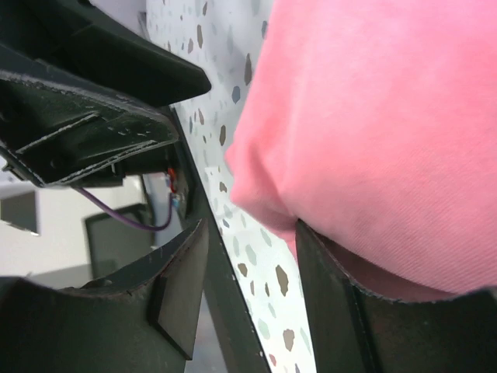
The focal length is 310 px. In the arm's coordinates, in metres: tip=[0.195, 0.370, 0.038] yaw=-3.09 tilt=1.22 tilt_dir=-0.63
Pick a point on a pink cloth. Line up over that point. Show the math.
Pink cloth: at (366, 132)
Spot straight below the gripper: (266, 225)
Gap right in the picture ≈ 0.051 m
Gap up in the picture ≈ 0.048 m
Picture right, in the arm's axes = (cos(yaw), sin(yaw)) = (cos(-3.09), sin(-3.09)) = (-0.999, -0.052)
Picture up, in the arm's axes = (-sin(yaw), cos(yaw)) = (0.052, -0.999)
Move = gap right × picture right + gap up × picture up = 0.051 × (-0.999, -0.052) + 0.048 × (0.052, -0.999) = (-0.048, -0.051) m
Target = tip + move = (0.195, 0.370) + (-0.048, -0.051) = (0.147, 0.319) m
Distance to move = √((-0.048)² + (-0.051)²) = 0.070 m
Lined up already (within 0.02 m)? 0.070 ≥ 0.02, so no
